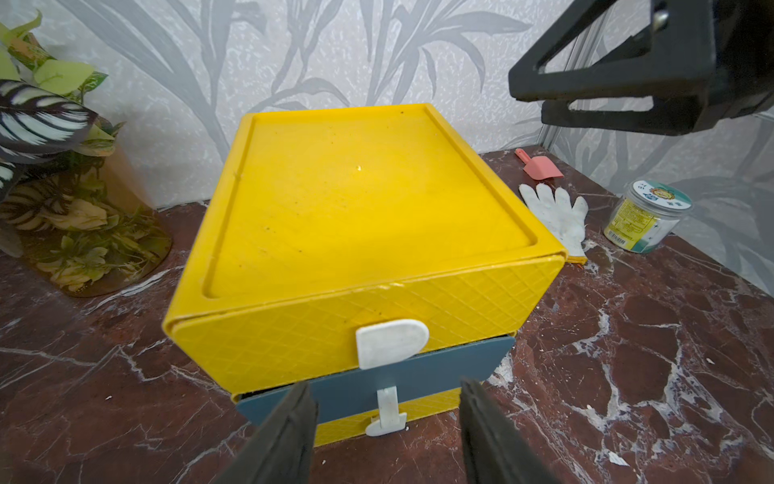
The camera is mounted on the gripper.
Q1. In gripper coordinates, how is the yellow drawer seen at (364, 224) offset from the fingertips in cm?
A1. left by 1.2cm, up by 2.6cm and forward by 7.9cm

Q2. Compared with the jaws, is the potted plant on the left or the right?
A2. left

Q3. How far does the hand have to reach forward to get level with the potted plant in cm?
A3. 23.0cm

